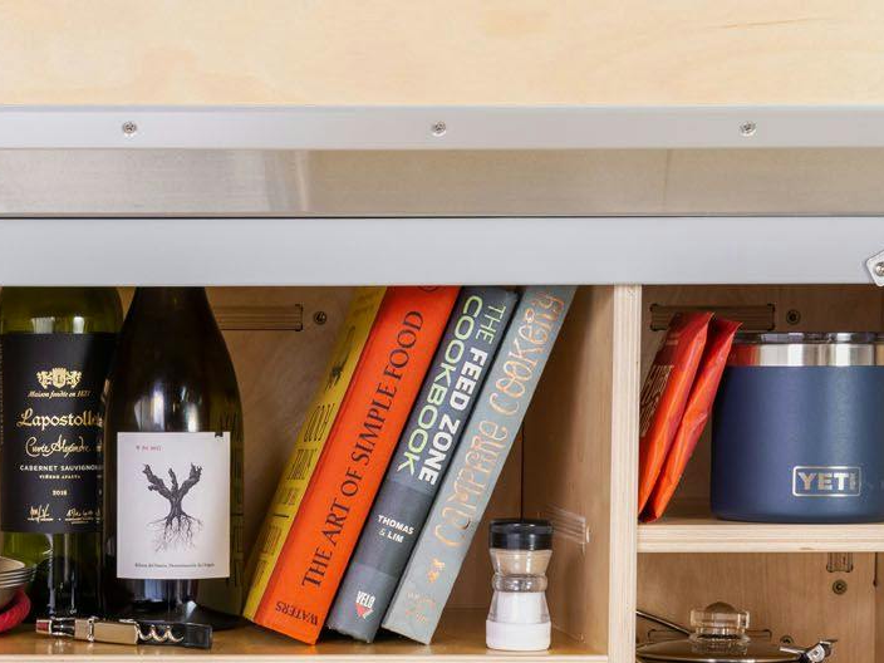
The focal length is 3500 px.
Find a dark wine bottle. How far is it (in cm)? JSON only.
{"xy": [173, 463], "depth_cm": 202.2}
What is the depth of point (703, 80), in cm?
186.9
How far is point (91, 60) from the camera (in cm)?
186.1
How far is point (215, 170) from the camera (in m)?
1.919
